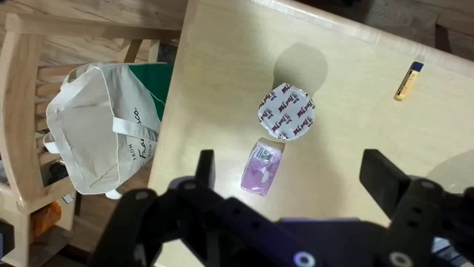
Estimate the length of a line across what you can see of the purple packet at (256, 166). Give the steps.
True size ≈ 6.5 cm
Edge pixels: (247, 163), (275, 174)
Size in pixels = √((275 − 247)² + (174 − 163)²) = 30 px
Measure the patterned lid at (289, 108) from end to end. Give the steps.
True size ≈ 9.3 cm
Edge pixels: (267, 130), (307, 93)
Size in pixels = √((307 − 267)² + (130 − 93)²) = 54 px
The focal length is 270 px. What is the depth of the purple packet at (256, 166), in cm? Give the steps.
Distance from the camera = focal length × true size / size in pixels = 270 × 6.5 / 30 = 58.5 cm
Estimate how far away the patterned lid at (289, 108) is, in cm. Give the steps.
Distance from the camera = focal length × true size / size in pixels = 270 × 9.3 / 54 = 46.5 cm
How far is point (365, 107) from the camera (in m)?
0.524
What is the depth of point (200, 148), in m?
0.621
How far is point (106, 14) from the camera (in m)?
1.356
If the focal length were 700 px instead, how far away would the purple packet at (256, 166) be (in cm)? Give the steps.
Distance from the camera = focal length × true size / size in pixels = 700 × 6.5 / 30 = 151.7 cm
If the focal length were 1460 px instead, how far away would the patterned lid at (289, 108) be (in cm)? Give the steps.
Distance from the camera = focal length × true size / size in pixels = 1460 × 9.3 / 54 = 251.4 cm
